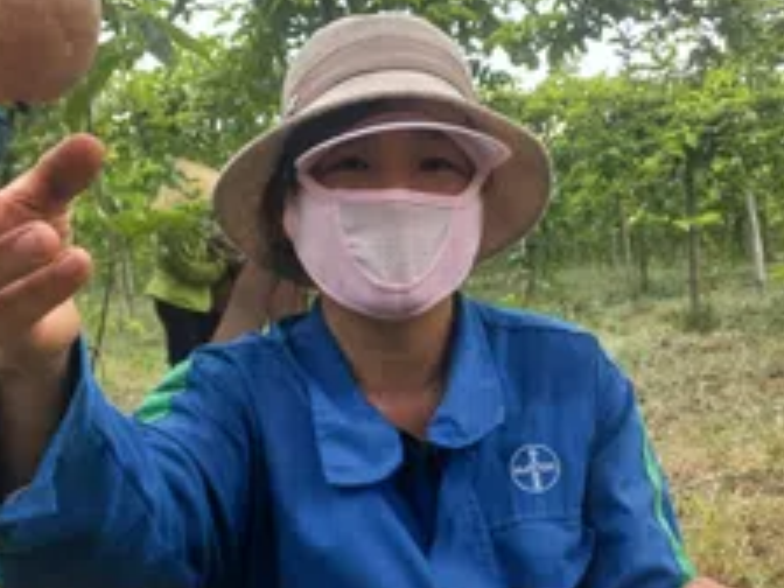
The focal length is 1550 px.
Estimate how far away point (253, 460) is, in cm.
137.6
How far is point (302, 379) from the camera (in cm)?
141.9
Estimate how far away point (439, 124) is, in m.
1.390
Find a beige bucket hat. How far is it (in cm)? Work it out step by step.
Location: (376, 78)
Edges: (246, 145), (547, 152)
Span in pixels = sqrt((547 - 246)^2 + (152 - 145)^2) = 301 px
Physical span: about 28.6 cm
Depth = focal length * physical span / span in pixels = 1550 * 28.6 / 301 = 147.3 cm
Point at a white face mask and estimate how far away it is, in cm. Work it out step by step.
Location: (390, 232)
Edges: (302, 260), (505, 159)
Span in pixels = sqrt((505 - 302)^2 + (260 - 159)^2) = 227 px
Physical span: about 20.3 cm
Depth = focal length * physical span / span in pixels = 1550 * 20.3 / 227 = 138.6 cm
